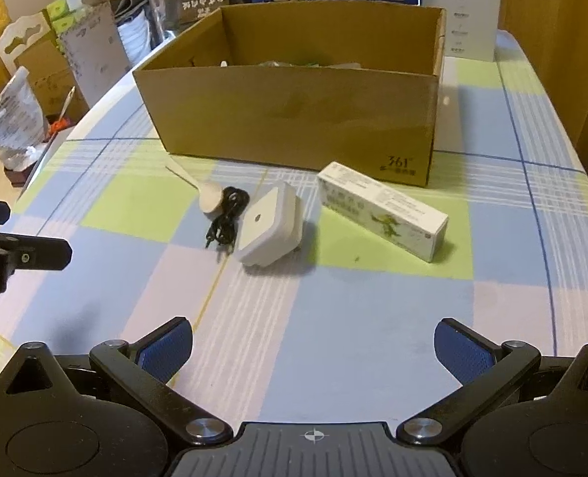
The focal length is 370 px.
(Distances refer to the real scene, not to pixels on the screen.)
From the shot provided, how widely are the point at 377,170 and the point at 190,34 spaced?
1.050 feet

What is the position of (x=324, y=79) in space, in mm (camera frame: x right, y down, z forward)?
(26, -142, 310)

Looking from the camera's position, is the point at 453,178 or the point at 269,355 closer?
the point at 269,355

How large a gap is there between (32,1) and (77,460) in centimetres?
226.1

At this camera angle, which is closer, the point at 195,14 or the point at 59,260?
the point at 59,260

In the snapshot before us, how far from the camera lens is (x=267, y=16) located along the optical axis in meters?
0.48

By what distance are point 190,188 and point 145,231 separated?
0.07 meters

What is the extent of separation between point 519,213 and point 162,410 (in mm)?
375

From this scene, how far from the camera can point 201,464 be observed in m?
0.05

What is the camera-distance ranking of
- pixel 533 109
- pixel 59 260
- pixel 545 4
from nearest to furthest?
pixel 59 260
pixel 533 109
pixel 545 4

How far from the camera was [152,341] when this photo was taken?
9.8cm

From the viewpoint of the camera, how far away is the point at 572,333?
0.24 meters

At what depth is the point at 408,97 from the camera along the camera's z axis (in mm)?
295

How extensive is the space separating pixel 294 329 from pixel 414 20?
0.41 meters

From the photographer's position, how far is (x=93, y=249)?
0.38 meters

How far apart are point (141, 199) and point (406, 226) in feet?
1.00

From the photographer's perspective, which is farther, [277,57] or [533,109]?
[277,57]

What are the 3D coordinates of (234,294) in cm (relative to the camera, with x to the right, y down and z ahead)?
(-5.2, 4.9, 32.0)

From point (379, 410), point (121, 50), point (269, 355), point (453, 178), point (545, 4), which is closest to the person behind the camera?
point (379, 410)

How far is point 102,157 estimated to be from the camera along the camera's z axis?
49.9cm

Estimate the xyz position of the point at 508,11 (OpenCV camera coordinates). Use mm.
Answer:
(447, -480, 579)

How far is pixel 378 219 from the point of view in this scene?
0.33m

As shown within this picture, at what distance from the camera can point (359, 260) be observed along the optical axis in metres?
0.33
